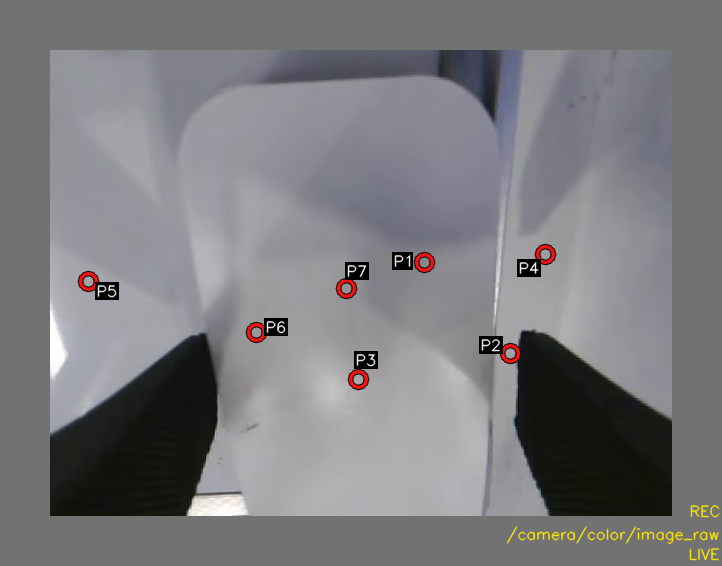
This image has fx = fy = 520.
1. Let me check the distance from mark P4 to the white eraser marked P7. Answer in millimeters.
70
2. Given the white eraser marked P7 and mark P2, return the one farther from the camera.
mark P2
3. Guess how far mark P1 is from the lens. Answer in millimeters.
110
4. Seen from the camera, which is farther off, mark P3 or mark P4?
mark P4
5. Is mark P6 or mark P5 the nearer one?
mark P6
